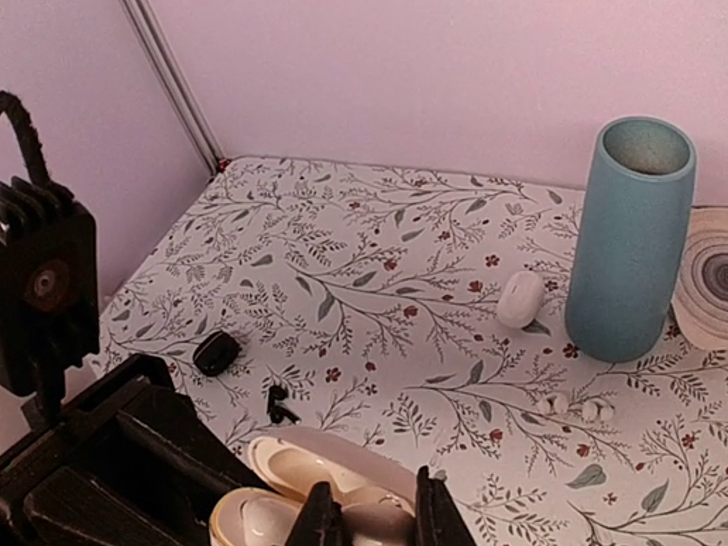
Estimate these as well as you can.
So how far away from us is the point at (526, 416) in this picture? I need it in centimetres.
The depth is 39.6 centimetres.

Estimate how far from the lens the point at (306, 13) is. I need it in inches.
Somewhere near 21.4 inches.

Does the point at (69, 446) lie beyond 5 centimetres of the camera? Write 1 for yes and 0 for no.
1

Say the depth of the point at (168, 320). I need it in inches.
The camera is 23.4 inches from the point at (168, 320).

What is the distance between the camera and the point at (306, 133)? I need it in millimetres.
713 millimetres or so.

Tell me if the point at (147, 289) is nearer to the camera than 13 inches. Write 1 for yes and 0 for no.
0

